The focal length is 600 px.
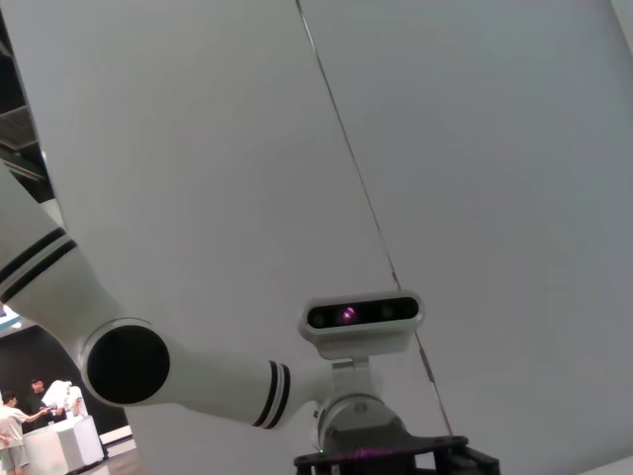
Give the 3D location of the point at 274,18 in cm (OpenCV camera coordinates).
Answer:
(-7.0, -31.7, 86.6)

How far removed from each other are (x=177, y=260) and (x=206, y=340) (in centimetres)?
12.2

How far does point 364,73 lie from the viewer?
0.853m

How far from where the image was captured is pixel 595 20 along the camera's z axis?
832 mm

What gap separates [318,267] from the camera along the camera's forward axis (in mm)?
846

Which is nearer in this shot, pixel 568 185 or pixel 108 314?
pixel 108 314

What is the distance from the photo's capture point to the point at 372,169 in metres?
0.846

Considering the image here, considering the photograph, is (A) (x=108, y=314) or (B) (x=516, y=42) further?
(B) (x=516, y=42)

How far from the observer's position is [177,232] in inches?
33.95

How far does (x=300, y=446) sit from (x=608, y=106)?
2.041ft

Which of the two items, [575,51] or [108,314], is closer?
[108,314]

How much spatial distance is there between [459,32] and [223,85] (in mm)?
343

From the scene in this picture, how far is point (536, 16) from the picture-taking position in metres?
0.839

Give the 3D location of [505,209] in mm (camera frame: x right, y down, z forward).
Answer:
(252, -41, 829)

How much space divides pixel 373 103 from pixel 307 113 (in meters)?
0.095

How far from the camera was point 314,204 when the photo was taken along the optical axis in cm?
85.0

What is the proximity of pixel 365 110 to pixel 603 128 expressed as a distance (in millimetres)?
325

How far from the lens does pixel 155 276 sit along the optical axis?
0.862m

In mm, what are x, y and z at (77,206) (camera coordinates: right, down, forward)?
(-357, -47, 876)

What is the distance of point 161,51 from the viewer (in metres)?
0.876

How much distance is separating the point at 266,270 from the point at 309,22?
1.189 feet
